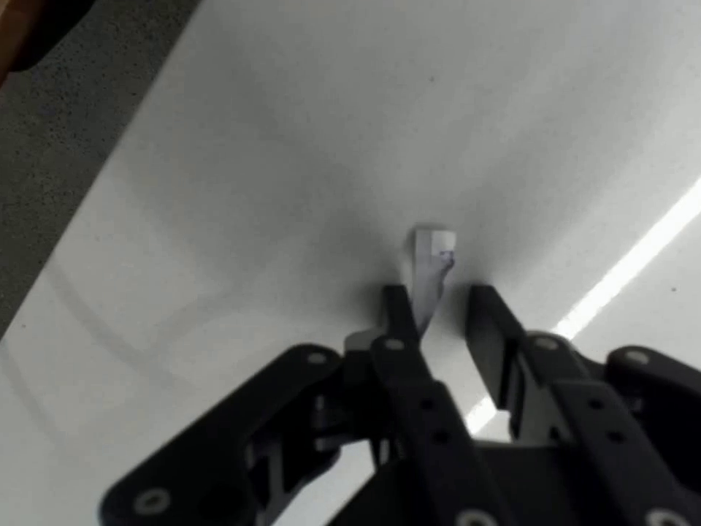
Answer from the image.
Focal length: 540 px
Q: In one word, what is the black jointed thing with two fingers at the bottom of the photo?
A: Gripper
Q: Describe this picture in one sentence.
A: A black two-fingered gripper reaches toward a small, thin whitish strip lying on a pale flat surface, with a bright streak of light to the right and a dark grey area at the upper left.
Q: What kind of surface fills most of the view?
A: A smooth white flat surface
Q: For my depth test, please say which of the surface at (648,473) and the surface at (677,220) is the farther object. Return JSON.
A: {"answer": "surface at (677,220)"}
